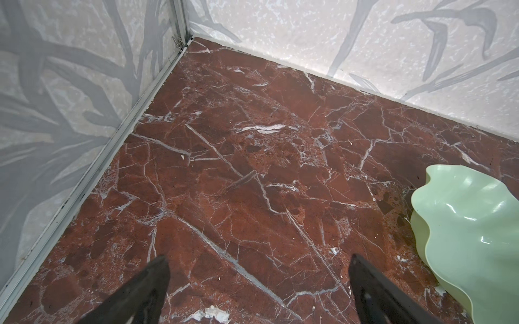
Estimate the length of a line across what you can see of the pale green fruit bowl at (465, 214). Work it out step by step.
Actual span ≈ 20.5 cm
Edge pixels: (464, 166), (464, 308)
Apparent span = 308 - 166 = 142 px
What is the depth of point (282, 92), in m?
0.405
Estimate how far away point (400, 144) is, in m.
0.394
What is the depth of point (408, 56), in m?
0.405
